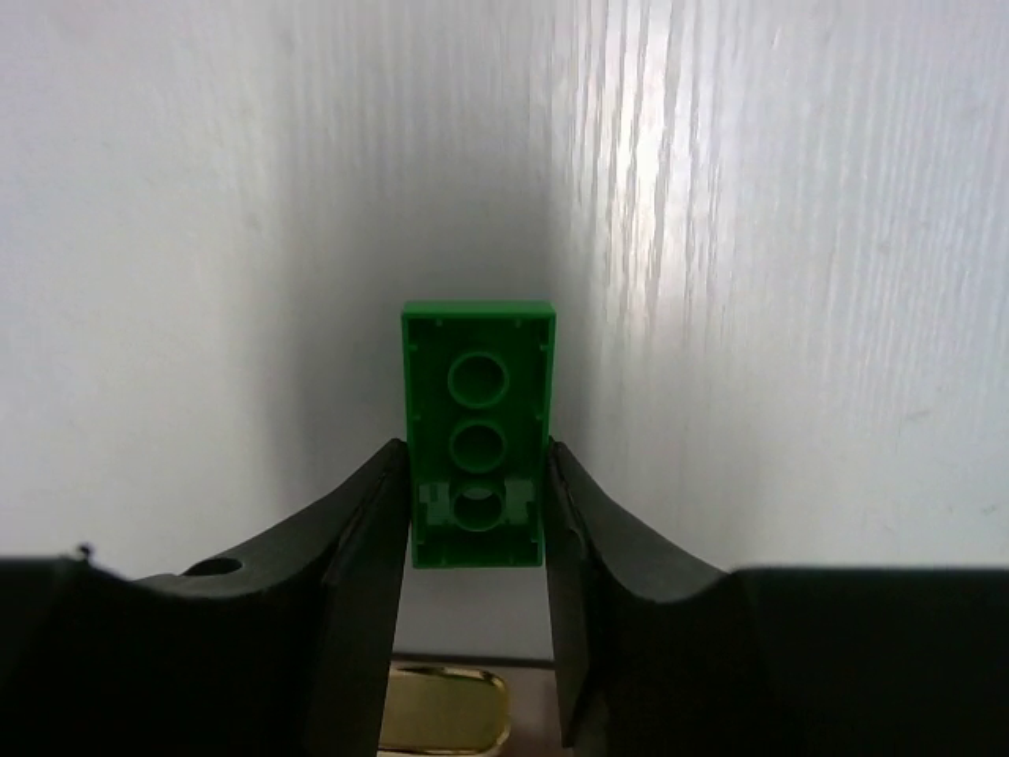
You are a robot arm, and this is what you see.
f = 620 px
So how far away from us is the small dark green lego located at (478,358) in this picture?
=> Around 13.2 centimetres.
I'd like to know the width of the small dark green lego located at (478,358).
=> Maybe 3.0 centimetres.
